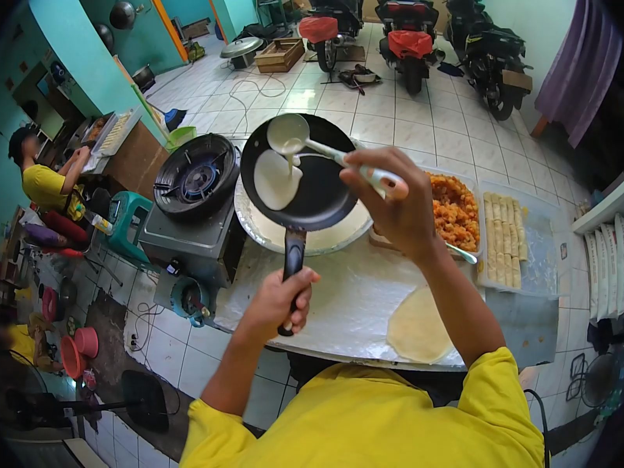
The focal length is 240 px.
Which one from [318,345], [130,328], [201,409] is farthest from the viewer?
[130,328]

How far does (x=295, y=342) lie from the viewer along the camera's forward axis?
0.48 metres

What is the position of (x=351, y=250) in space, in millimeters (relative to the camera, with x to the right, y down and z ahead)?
(88, 38, 538)

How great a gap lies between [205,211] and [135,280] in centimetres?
141.8

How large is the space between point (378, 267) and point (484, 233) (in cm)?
26.3

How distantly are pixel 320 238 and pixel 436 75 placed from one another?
2502mm

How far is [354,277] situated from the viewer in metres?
0.51

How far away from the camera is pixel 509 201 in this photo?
0.50 metres

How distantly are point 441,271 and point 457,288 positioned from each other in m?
0.03

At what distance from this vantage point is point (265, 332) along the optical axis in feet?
1.00

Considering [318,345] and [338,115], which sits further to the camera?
[338,115]

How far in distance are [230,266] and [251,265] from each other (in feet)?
0.21

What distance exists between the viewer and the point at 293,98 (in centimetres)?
405.9

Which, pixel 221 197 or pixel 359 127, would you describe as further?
pixel 359 127

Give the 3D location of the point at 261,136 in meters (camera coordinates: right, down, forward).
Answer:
(-0.086, -0.168, 0.382)

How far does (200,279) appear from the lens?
0.51 m

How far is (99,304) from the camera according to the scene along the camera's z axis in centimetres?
133.3

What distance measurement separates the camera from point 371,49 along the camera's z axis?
2195 millimetres

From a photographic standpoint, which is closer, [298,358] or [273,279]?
[273,279]

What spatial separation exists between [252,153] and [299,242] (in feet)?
0.56

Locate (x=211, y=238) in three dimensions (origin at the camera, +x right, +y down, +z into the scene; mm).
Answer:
(-211, 9, 474)

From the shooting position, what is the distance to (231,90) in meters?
2.04

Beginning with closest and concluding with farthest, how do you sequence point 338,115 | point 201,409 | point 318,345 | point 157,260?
point 201,409 < point 318,345 < point 157,260 < point 338,115
